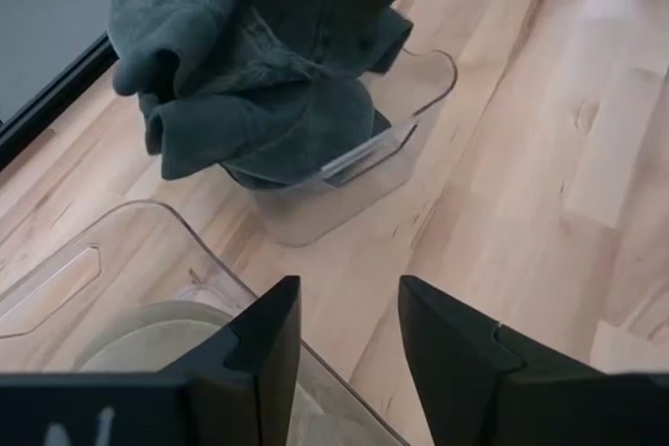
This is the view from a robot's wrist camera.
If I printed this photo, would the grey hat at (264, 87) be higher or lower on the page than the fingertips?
higher
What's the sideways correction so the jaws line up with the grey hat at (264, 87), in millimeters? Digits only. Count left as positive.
+42
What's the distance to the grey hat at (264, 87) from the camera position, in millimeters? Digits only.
246
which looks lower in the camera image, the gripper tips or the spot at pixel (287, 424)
the spot at pixel (287, 424)
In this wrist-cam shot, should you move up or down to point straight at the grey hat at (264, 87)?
up
